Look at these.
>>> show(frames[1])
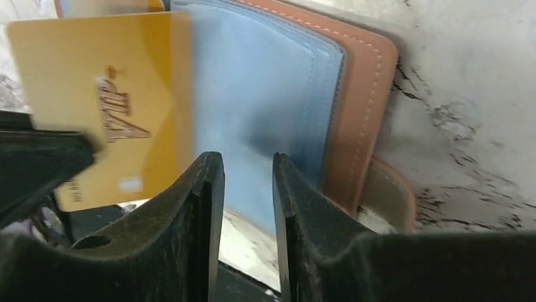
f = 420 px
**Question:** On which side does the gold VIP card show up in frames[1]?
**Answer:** left

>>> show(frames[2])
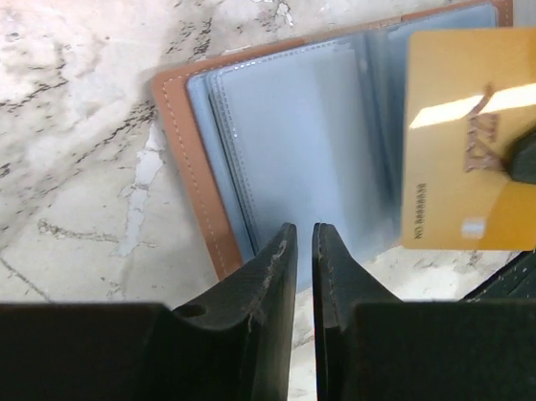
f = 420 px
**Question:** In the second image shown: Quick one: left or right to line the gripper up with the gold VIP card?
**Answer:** right

